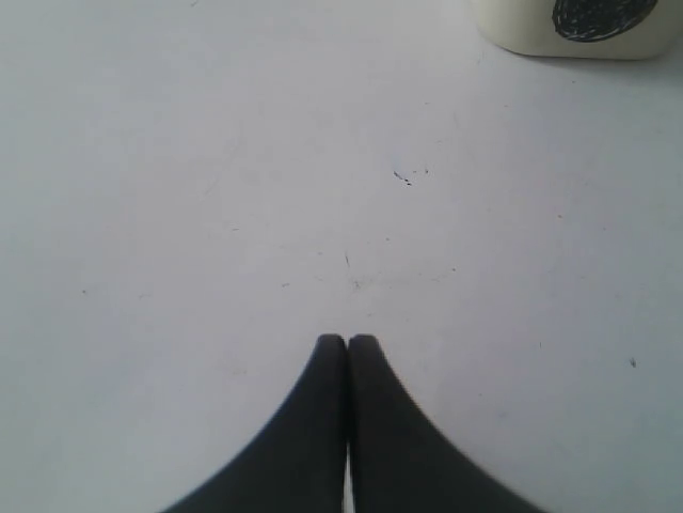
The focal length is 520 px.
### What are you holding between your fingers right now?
Nothing

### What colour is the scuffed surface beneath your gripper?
White or pale grey

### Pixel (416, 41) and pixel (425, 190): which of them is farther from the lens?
Pixel (416, 41).

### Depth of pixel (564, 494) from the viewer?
Approx. 22.0 cm.

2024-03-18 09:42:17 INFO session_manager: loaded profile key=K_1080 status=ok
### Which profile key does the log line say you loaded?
K_1080

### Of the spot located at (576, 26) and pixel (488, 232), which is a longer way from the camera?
The spot located at (576, 26).

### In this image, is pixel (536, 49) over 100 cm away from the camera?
No.

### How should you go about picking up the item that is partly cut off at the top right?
Move the camera to see all of it first, then close the fingers gently around its sides.

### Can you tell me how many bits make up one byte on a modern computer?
Eight bits

